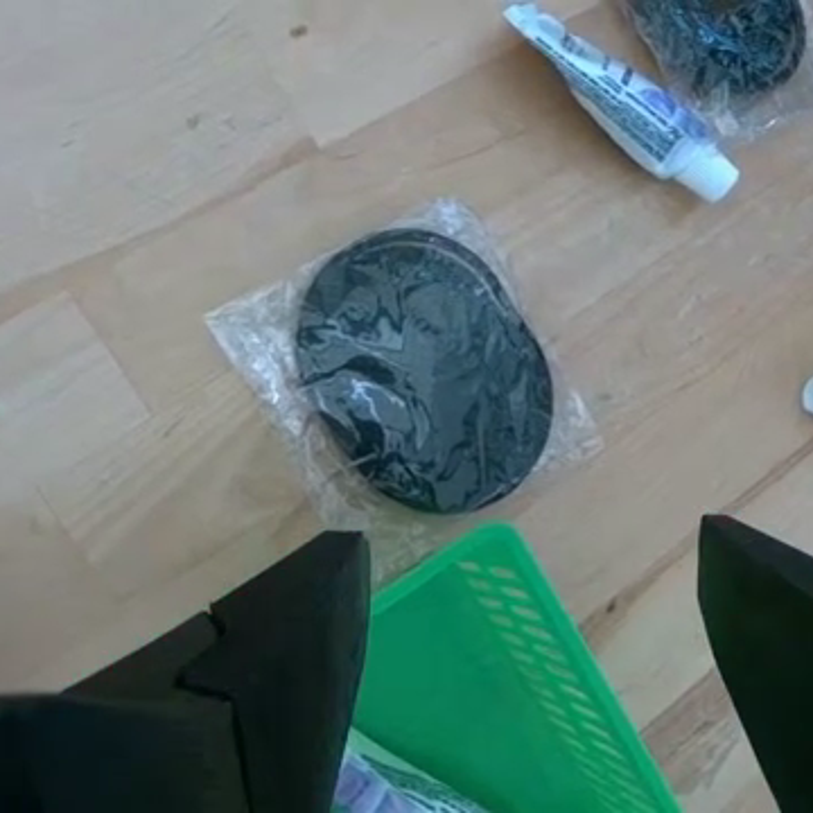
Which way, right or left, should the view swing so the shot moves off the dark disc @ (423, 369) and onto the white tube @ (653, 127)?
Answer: right
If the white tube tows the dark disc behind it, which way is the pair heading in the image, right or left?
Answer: right
